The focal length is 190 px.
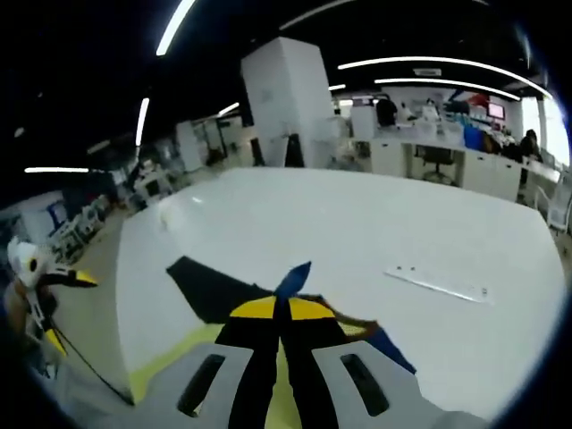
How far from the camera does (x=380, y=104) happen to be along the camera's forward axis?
10.741 ft

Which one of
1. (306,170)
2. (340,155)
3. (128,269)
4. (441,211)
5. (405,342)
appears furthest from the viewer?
(340,155)

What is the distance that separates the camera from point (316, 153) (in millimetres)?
2770

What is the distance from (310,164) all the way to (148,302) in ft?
8.82

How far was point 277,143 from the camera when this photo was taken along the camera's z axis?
1.56 metres

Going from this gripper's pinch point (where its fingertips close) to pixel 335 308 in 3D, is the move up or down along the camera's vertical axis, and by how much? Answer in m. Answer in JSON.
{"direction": "down", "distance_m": 0.116}

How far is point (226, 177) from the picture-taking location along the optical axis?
58.56 inches

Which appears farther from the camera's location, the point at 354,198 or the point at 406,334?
the point at 354,198

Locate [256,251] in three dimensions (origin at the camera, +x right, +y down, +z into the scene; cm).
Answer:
(-7.1, 10.2, 51.8)

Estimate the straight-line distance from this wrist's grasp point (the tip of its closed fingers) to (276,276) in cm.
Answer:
30.3

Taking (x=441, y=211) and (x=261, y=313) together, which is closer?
(x=261, y=313)

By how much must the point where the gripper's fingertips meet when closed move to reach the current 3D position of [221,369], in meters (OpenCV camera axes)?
(-0.031, -0.006, -0.085)

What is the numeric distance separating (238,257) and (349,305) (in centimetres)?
32.1

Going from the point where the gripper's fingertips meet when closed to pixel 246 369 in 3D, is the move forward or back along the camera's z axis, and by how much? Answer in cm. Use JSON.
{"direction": "back", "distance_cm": 8.3}

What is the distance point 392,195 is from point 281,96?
2.51m

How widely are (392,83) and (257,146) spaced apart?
4.82 m

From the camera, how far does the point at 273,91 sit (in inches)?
97.90

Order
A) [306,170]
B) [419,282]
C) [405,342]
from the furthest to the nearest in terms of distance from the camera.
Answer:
[306,170] > [419,282] > [405,342]

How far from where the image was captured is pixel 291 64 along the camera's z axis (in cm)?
214.4

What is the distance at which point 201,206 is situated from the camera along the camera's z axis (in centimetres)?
96.7

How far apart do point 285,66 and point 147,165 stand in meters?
4.46

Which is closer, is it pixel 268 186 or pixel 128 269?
pixel 128 269

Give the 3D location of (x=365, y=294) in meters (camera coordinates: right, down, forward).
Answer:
(0.161, 0.153, 0.316)

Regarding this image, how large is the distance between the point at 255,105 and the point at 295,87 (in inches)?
35.07

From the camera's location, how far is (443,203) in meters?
0.50

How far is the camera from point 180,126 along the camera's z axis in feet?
15.08

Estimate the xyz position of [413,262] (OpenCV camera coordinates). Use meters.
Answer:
(0.296, 0.107, 0.345)
